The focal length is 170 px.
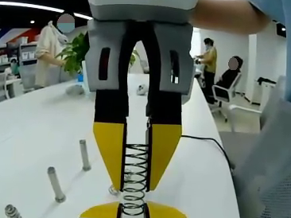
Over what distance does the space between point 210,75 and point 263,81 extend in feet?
4.44

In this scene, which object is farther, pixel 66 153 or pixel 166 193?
pixel 66 153

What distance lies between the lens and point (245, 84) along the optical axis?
4320mm

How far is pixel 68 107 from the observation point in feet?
2.13

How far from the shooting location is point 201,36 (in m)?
4.84

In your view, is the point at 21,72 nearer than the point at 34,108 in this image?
No

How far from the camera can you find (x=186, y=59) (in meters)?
0.12

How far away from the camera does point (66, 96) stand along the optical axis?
852mm

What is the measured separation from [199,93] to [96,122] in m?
0.95

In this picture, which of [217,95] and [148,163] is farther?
[217,95]

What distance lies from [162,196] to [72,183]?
147mm

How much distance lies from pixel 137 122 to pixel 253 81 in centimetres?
433.4

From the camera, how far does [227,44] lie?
4364mm

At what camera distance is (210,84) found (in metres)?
3.26

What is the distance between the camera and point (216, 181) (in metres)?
0.26

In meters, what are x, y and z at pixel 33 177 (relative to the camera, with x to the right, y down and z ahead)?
(-0.201, 0.119, 0.236)

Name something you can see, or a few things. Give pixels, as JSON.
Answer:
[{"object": "spring", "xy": [134, 158]}]

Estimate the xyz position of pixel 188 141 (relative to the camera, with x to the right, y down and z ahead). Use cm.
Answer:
(10.5, 7.8, 39.9)
